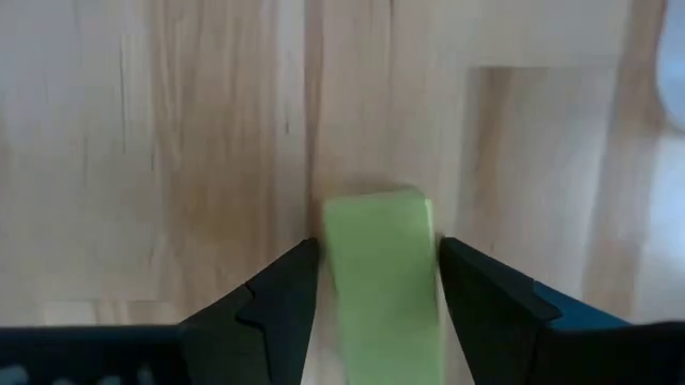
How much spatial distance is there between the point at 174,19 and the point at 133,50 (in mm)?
15

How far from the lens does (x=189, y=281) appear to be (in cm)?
11.3

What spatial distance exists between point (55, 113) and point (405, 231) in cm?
10.8

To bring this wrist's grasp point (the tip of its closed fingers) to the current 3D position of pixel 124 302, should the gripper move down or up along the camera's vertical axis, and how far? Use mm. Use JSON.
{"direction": "down", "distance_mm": 18}

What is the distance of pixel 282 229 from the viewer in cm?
11.0

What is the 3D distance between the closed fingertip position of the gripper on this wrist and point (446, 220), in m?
0.023

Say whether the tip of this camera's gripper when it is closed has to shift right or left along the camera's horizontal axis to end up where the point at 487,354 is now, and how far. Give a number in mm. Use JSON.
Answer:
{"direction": "right", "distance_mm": 20}

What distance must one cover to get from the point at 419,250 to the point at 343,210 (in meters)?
0.025

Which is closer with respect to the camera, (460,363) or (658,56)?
(658,56)

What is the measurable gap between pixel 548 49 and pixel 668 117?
4.4cm

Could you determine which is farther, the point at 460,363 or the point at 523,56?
the point at 460,363

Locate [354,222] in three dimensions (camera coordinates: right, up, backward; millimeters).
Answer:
(2, -8, -97)

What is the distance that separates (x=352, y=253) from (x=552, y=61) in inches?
3.18

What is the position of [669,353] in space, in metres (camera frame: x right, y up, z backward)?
(0.035, -0.018, -0.037)

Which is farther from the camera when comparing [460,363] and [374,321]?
[460,363]

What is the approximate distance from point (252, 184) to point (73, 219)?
0.190 ft

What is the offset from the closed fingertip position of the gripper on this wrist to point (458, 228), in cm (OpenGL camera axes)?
(2.4, 0.7, -0.2)

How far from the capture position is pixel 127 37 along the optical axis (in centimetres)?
9.7

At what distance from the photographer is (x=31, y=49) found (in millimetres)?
97

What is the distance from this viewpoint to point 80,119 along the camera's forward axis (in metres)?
0.101

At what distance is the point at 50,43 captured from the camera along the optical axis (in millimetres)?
97

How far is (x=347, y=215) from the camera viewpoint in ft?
0.317

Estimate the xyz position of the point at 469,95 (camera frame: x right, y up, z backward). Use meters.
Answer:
(0.035, 0.029, -0.102)

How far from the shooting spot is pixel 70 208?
0.107m

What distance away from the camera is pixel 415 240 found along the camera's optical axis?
9.8cm
